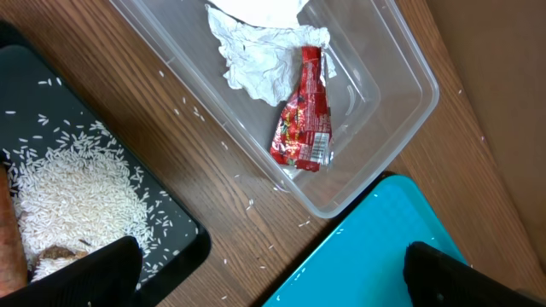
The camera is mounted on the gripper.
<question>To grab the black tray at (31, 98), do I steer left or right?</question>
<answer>Left</answer>
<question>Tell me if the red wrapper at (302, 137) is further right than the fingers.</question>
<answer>Yes</answer>
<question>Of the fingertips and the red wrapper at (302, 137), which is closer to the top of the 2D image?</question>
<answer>The red wrapper at (302, 137)</answer>
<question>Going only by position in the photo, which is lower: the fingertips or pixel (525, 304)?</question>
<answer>Pixel (525, 304)</answer>
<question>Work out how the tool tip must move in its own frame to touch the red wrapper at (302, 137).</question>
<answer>0.033m to the right, 0.049m down, 0.220m forward</answer>
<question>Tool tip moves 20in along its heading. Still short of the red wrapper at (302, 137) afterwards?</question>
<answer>No</answer>
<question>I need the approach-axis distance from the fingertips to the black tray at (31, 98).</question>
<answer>0.170m</answer>
